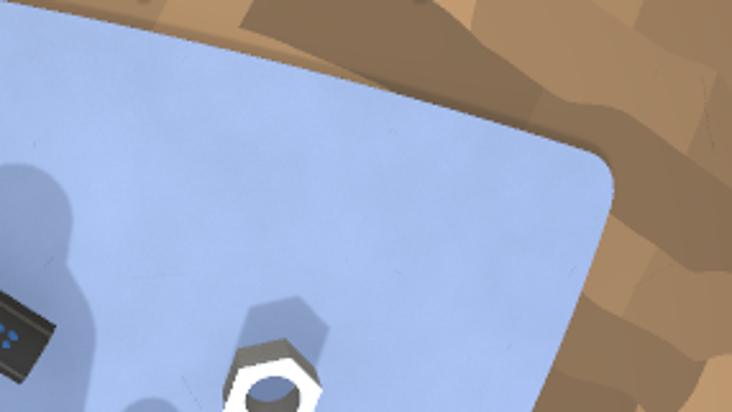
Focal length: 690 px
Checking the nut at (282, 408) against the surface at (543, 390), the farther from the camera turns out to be the surface at (543, 390).
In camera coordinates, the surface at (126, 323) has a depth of 19.6 cm.
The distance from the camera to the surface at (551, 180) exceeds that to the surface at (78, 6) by 4.2 cm.
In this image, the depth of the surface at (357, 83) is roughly 19.4 cm.
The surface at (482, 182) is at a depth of 21.0 cm.
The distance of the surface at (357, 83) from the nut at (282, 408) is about 10.0 cm.
